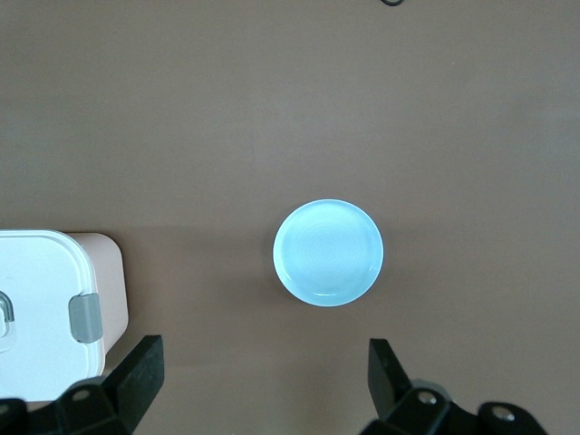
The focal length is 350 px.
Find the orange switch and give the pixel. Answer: This photo doesn't show any orange switch.
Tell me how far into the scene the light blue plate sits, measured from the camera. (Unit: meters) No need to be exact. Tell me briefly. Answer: Somewhere near 0.61 metres.
